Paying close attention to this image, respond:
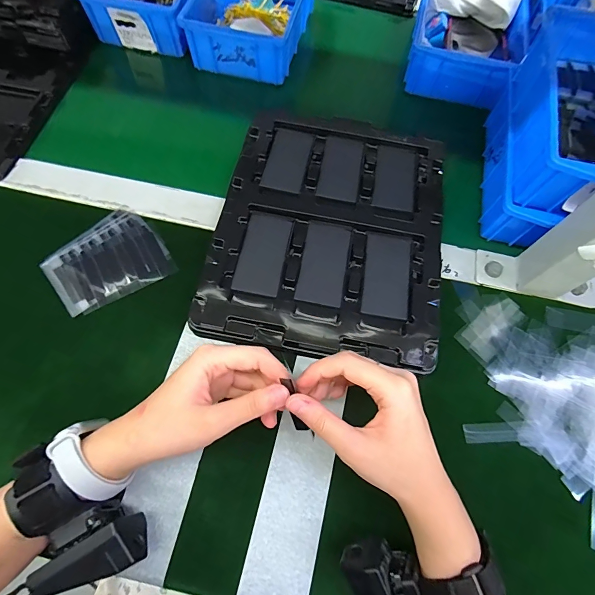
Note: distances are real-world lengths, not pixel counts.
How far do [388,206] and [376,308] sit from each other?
11.7 centimetres

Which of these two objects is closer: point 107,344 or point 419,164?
point 107,344

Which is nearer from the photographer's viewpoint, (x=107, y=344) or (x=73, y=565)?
(x=73, y=565)

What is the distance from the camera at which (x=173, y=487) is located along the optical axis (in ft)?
0.959

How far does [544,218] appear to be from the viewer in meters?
0.336

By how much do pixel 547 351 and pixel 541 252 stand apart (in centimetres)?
9.5

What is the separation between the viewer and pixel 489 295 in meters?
0.370

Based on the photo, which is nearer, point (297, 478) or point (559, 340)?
point (297, 478)

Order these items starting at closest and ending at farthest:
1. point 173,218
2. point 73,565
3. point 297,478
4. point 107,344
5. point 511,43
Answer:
point 73,565, point 297,478, point 107,344, point 173,218, point 511,43

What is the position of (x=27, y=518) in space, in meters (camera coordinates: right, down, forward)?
(-0.170, 0.139, 0.227)

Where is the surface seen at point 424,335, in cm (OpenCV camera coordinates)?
(11.2, 3.3, 32.0)

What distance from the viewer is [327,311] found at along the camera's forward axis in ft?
1.095

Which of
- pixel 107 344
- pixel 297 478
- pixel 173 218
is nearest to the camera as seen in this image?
pixel 297 478

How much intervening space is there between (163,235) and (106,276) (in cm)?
7.0

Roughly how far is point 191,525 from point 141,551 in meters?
0.043

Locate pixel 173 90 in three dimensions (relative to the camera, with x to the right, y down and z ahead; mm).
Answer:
(-190, -320, 557)

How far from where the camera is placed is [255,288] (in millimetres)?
338

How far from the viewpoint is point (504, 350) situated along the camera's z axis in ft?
1.138

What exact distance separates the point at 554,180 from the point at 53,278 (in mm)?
471

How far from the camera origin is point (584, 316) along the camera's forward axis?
0.364m

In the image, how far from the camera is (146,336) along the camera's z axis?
33.8 cm

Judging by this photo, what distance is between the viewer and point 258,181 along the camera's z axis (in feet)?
1.278

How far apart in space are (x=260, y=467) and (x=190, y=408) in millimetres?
101
